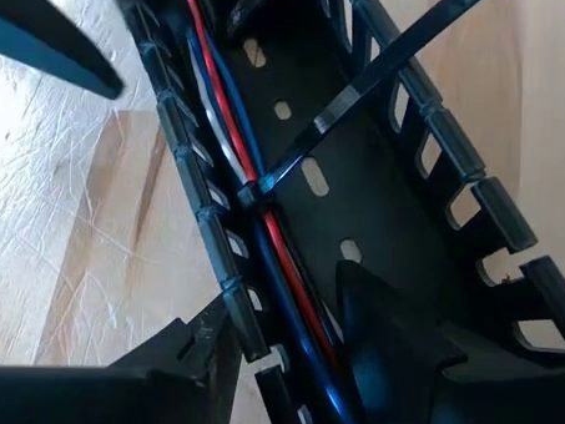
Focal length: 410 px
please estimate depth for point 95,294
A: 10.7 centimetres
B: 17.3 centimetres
A

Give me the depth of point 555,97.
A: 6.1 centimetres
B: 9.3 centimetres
B

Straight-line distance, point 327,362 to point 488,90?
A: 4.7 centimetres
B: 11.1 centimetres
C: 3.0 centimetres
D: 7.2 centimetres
D

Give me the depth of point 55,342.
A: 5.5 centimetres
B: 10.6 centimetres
B

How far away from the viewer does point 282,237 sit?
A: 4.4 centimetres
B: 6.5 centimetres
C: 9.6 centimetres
C

